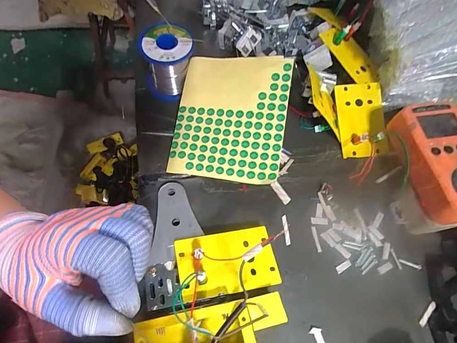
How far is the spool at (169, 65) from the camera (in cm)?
35.3
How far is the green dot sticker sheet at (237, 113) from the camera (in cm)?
33.0
